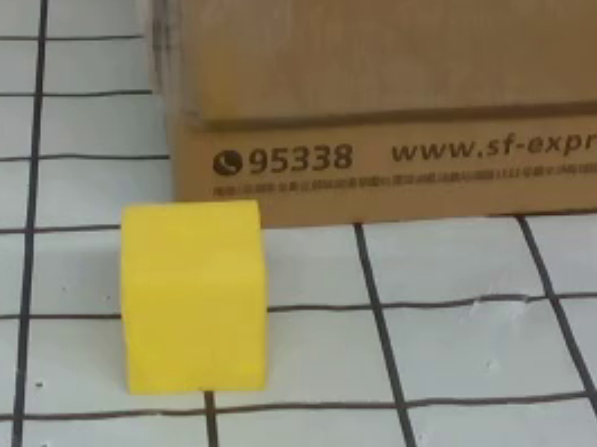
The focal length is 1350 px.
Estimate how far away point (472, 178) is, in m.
0.420
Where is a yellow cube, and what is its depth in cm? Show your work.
Location: (196, 293)
Edges: (194, 203), (194, 391)
Apparent span = 391 - 203 = 188 px
True span ~ 5.2 cm
Depth = focal length * true span / apparent span = 1350 * 5.2 / 188 = 37.3 cm
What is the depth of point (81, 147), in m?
0.469
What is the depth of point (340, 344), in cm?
38.6
